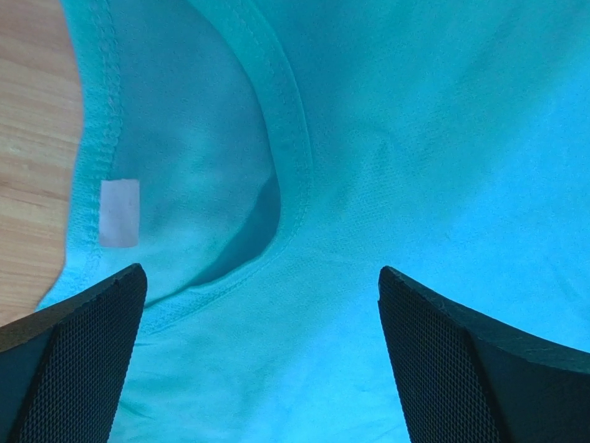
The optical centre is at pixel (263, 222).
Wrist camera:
Q1. Where would the small white label be in the camera's coordinate system (x right, y down, z forward)? Give x, y, z in meters.
A1. (-0.056, -0.012, 0.159)

